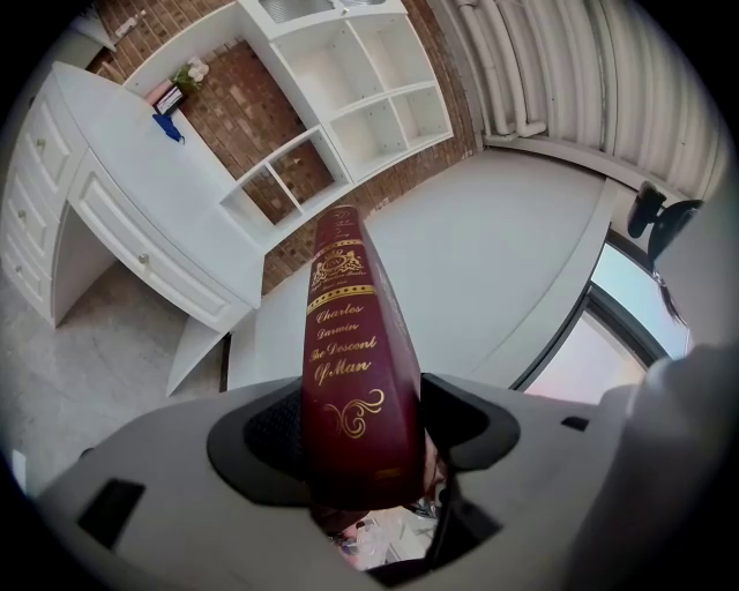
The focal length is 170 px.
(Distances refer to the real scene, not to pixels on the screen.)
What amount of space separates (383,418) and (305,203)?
2.898 ft

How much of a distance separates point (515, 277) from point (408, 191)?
2.937ft

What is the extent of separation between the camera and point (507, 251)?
53.7 centimetres

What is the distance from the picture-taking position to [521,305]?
420 millimetres

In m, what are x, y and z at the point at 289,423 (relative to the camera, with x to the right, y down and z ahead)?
(-0.034, 0.056, 0.061)

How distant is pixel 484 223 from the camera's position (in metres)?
0.653

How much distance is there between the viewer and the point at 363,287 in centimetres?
9.9

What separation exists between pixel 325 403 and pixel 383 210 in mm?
1128

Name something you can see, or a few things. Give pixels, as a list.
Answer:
- cubby shelf (346,118)

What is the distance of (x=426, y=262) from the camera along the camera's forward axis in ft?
2.188

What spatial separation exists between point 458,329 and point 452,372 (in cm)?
12.7

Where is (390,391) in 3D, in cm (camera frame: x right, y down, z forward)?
(0.9, 4.1, 6.6)

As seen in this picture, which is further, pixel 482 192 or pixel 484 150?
pixel 484 150

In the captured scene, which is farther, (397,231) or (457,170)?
(457,170)

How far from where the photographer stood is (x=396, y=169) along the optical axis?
94.2cm

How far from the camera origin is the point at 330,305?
0.310ft

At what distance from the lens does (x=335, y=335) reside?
0.083m

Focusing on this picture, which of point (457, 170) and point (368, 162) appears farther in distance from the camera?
point (457, 170)
